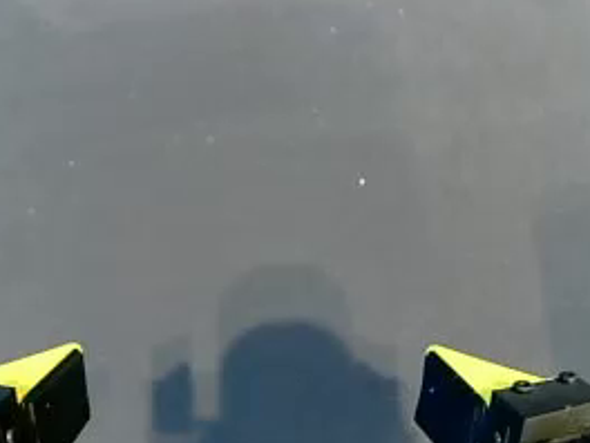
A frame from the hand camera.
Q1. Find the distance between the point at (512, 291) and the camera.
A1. 24.3 cm

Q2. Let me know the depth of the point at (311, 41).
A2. 27.0 cm

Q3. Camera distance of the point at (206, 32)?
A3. 27.1 cm

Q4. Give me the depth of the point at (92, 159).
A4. 25.4 cm

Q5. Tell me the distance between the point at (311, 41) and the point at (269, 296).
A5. 15.2 cm

